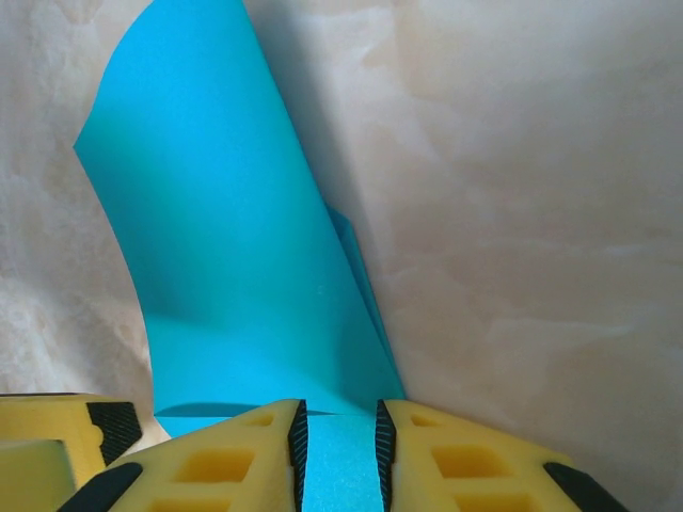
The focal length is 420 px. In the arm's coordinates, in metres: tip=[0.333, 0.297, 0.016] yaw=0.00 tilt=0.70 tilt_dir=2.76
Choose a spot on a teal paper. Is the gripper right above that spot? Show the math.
Teal paper: pixel (257, 317)
Where the gripper would land: (357, 409)
Offset right in the image ~ -0.032 m
Offset up in the image ~ 0.016 m
Image right, in the arm's axes = (cos(yaw), sin(yaw)) = (cos(0.00), sin(0.00)) = (1.000, 0.000)
Image up, in the arm's axes = (-sin(yaw), cos(yaw)) = (0.000, 1.000)
Move = offset right * image right + offset up * image up = -0.032 * (1.000, 0.000) + 0.016 * (0.000, 1.000) = (-0.032, 0.016) m
Goal = tip + move = (0.333, 0.297) + (-0.032, 0.016) = (0.301, 0.313) m
Distance to move = sqrt((-0.032)**2 + 0.016**2) = 0.036 m
Lined up (within 0.02 m)? 0.036 >= 0.02, so no
